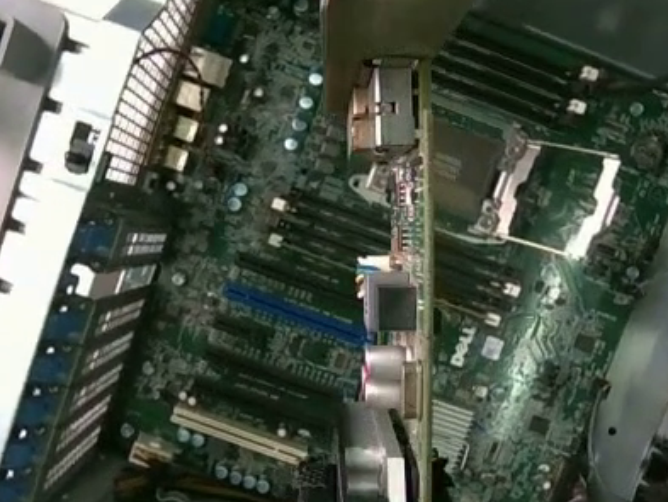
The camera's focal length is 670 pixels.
Going straight from the spot at pixel 510,218 to the motherboard @ 235,245 covers seventeen centimetres.
Going straight from the spot at pixel 206,412 to the spot at pixel 266,210 covers thirteen centimetres.
Going straight from the spot at pixel 475,34 to the spot at pixel 393,82 covers thirty-two centimetres.
Going straight from the spot at pixel 641,307 to the spot at pixel 636,320 covers one centimetre.
The distance from the camera to the motherboard @ 235,245 comes out to forty-one centimetres.
From the look of it, the spot at pixel 641,307 is forty-three centimetres from the camera.
The camera is separated from the spot at pixel 510,218 by forty centimetres.
The distance from the camera to the spot at pixel 475,34 comes out to forty-one centimetres.
